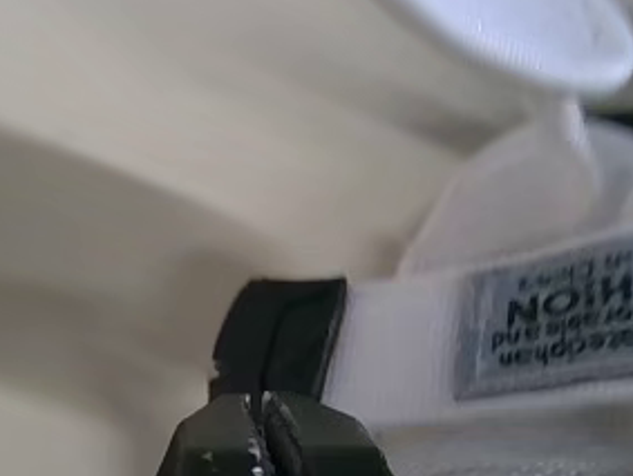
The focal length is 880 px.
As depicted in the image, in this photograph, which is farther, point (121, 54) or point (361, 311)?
point (121, 54)

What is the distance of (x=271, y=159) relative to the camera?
0.18m

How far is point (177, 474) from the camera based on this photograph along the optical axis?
0.236ft

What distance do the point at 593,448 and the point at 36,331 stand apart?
0.08 m

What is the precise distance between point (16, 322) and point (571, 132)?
0.09 meters

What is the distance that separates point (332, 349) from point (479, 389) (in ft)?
0.08

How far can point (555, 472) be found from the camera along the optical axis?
0.350 feet

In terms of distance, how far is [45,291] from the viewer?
0.14m

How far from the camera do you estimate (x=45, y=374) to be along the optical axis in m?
0.13

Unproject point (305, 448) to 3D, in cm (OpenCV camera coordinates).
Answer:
(-0.1, 1.8, 7.5)

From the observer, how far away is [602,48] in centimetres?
12.1

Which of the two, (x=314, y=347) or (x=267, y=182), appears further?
(x=267, y=182)

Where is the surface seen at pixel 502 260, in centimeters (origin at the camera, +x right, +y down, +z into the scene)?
(2.4, 0.3, 12.3)

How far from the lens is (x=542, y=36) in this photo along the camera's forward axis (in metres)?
0.12

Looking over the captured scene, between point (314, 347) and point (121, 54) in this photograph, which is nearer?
point (314, 347)

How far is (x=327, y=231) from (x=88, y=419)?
0.06 meters

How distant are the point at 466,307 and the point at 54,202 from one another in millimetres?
74

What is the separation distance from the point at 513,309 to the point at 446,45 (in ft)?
0.11

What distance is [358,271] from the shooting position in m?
0.17

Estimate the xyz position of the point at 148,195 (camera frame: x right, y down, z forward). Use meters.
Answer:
(-0.031, -0.008, 0.159)

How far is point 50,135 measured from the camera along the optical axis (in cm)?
15.9
